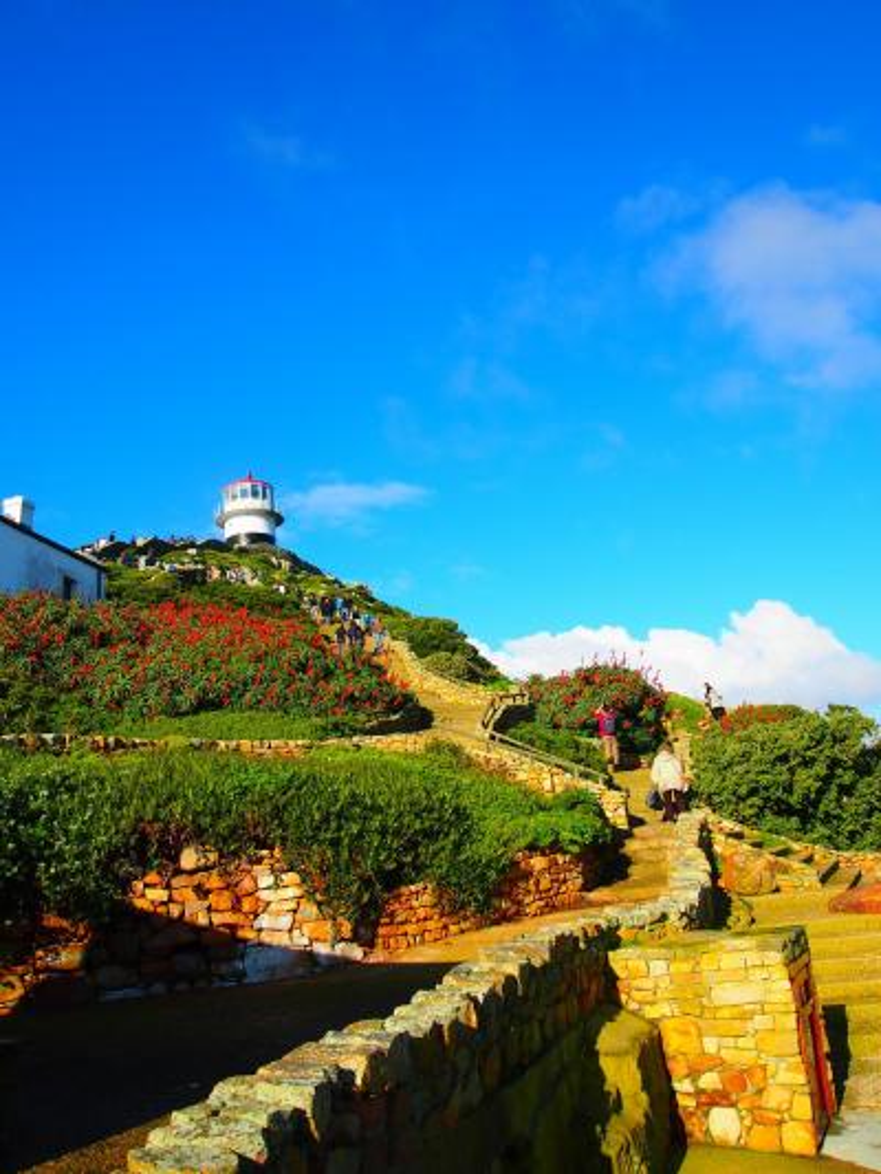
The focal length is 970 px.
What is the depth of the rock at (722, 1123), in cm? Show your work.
Edges: (724, 1106), (724, 1145)
Actual size: about 30.5 cm
Apparent size = 1145 - 1106 = 39 px
Distance from the camera = focal length * actual size / apparent size = 970 * 30.5 / 39 = 758.6 cm
